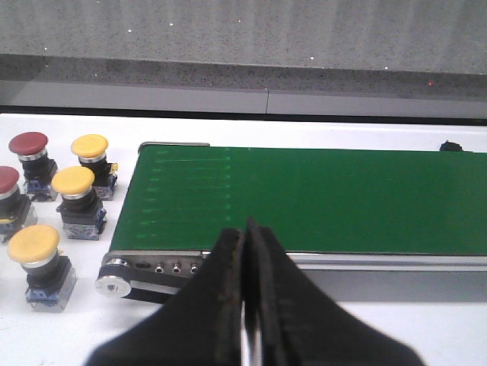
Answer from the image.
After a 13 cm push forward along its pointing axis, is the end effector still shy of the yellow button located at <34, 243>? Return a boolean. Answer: true
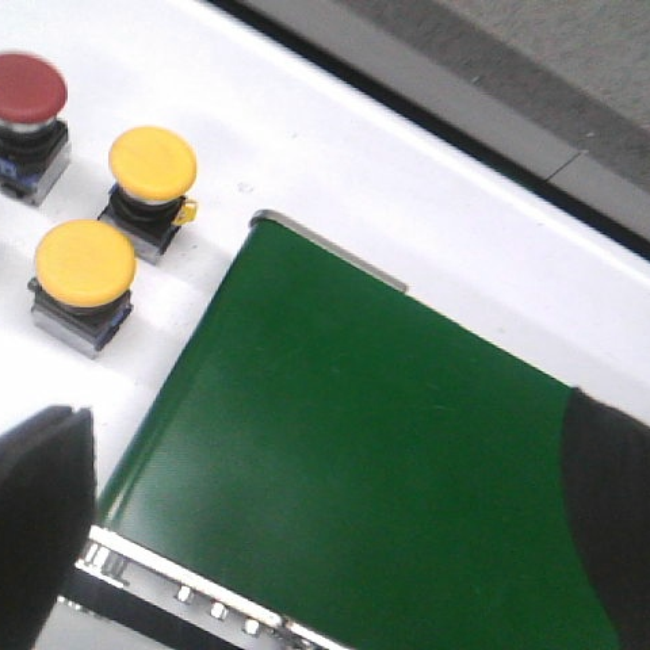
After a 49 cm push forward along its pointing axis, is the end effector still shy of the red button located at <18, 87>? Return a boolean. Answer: false
